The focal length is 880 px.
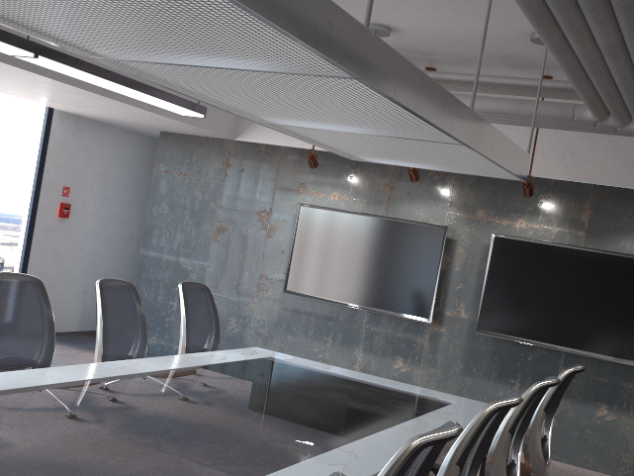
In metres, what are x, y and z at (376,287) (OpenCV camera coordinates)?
(0.59, 0.49, 8.76)

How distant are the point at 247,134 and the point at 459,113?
17.1ft

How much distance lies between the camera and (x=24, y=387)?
399cm

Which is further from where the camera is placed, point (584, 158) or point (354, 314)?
point (354, 314)

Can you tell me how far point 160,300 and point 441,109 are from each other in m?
6.21

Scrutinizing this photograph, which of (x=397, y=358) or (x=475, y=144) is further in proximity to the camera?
(x=397, y=358)

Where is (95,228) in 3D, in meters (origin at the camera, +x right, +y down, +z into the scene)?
(-2.72, -0.12, 10.64)

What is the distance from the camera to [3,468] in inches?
111

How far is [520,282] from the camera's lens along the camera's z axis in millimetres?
8184

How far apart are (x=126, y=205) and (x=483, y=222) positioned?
482 cm

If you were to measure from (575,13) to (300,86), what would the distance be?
125 centimetres

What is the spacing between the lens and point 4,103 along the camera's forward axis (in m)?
9.03

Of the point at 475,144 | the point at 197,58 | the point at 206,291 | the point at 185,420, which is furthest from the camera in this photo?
the point at 206,291

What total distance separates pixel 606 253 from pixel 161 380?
4695 mm

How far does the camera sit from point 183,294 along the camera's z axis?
626 centimetres

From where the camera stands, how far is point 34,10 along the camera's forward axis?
320 cm

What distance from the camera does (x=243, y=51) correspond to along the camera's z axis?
335 cm

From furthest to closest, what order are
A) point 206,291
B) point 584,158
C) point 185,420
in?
point 584,158 → point 206,291 → point 185,420

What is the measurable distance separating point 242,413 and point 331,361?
479 cm

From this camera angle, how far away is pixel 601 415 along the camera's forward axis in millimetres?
7942

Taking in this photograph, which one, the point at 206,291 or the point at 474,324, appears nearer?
the point at 206,291

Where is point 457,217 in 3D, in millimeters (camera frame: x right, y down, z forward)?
(1361, -202, 8594)

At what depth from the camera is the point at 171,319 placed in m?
9.86
